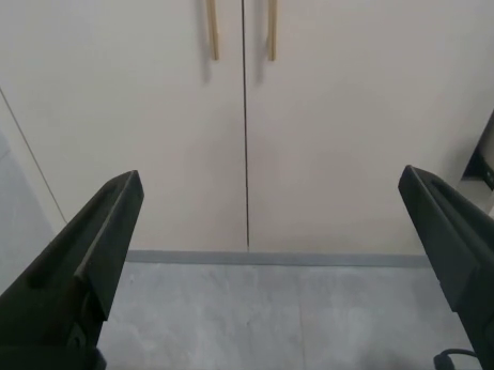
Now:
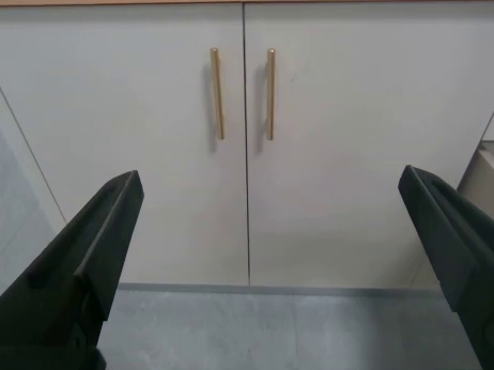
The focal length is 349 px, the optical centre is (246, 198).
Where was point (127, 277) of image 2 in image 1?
hidden
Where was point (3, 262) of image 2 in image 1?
out of view
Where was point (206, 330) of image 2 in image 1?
[201, 303]
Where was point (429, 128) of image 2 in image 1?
[455, 49]
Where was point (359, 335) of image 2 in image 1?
[370, 307]
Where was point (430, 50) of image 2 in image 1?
out of view
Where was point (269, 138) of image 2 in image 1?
[271, 60]
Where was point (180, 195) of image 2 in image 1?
[169, 139]
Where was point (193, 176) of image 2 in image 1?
[184, 115]
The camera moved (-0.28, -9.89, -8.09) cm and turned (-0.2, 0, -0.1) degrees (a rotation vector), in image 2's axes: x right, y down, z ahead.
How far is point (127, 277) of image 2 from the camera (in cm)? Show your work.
In image 1: hidden, so can't triangulate
Depth by eye ~ 86.5 cm
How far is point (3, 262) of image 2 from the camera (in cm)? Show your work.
In image 1: out of view, so can't triangulate
Depth by eye ~ 62.7 cm
